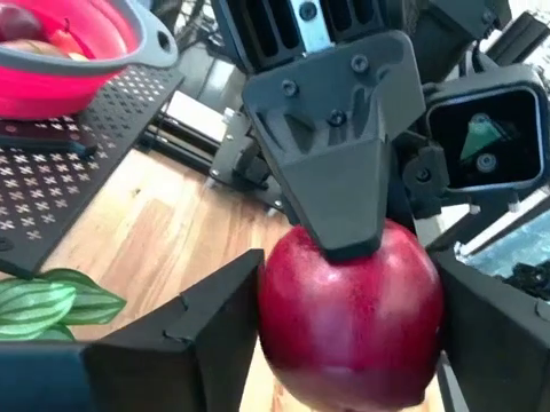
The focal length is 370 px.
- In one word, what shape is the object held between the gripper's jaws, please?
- Round
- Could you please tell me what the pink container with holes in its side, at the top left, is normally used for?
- It is normally used for rinsing and draining food.
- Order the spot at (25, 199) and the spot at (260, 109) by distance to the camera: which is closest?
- the spot at (260, 109)
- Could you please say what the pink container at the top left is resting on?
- A dark perforated surface
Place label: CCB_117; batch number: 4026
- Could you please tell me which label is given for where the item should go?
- The item should go to the place labelled CCB_117.
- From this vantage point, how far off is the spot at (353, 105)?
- 12.1cm
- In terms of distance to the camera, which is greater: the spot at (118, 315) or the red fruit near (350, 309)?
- the spot at (118, 315)
